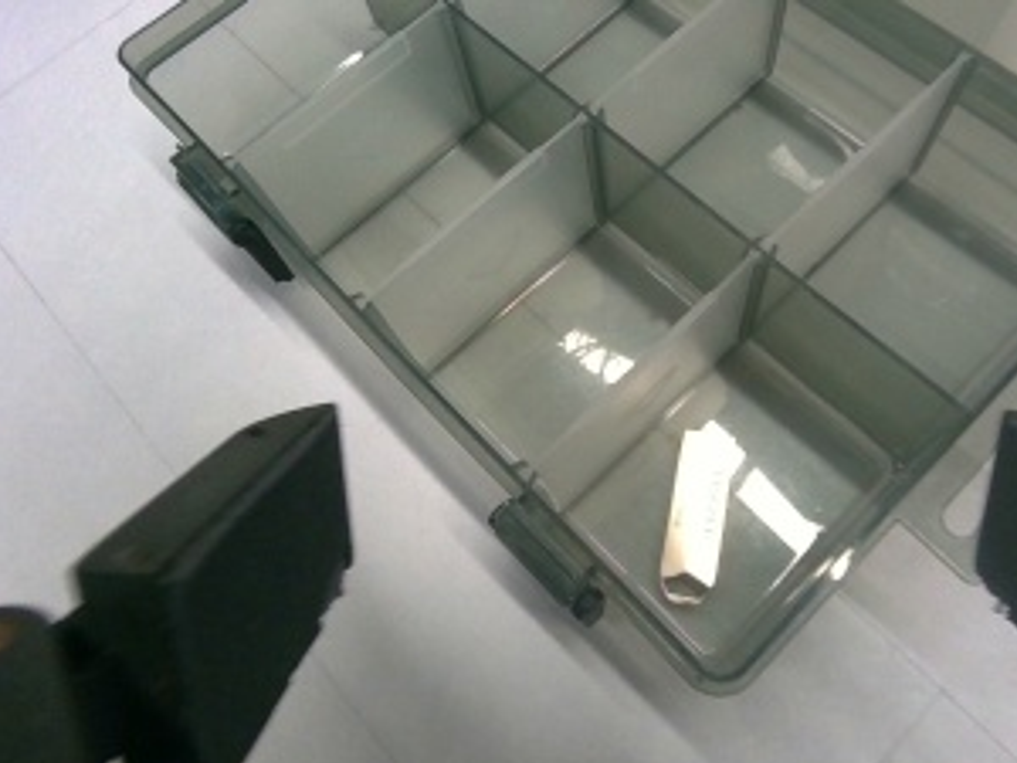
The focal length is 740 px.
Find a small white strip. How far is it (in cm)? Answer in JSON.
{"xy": [700, 510], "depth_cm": 15.9}
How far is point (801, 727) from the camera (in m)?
0.150
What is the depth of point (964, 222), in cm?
18.2
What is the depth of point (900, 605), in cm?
15.6
